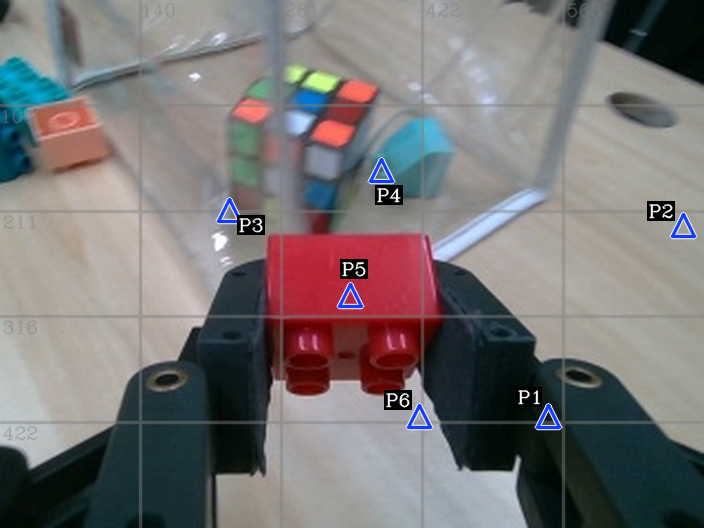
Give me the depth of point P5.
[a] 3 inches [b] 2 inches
a
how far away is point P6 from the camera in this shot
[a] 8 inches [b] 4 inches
a
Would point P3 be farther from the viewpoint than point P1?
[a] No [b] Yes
b
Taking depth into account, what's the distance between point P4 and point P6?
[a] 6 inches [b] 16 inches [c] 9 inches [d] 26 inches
a
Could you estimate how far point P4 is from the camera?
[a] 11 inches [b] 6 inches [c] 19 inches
a
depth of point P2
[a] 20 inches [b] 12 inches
b
